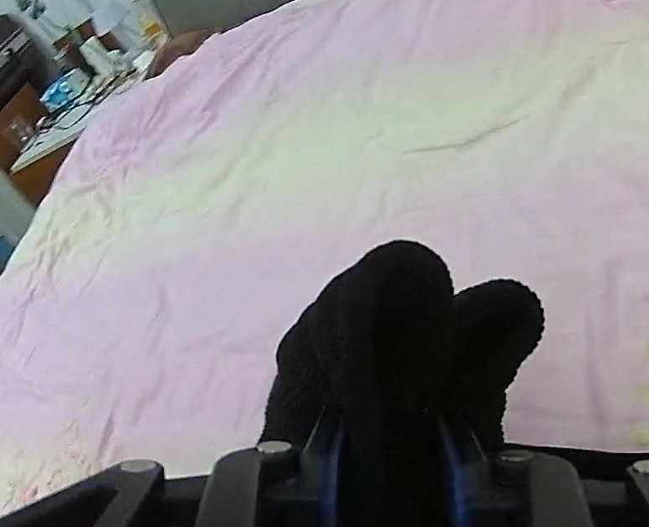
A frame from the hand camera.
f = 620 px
the spot at pixel [165, 397] camera range - 24 in
distant one of the spot at pixel [518, 240], the spot at pixel [579, 401] - the spot at pixel [518, 240]
depth reading for the spot at pixel [641, 503] - 3 in
the spot at pixel [95, 413] z-depth - 25 in
the spot at pixel [16, 384] z-depth - 31 in
camera range to the spot at pixel [29, 477] - 25 in
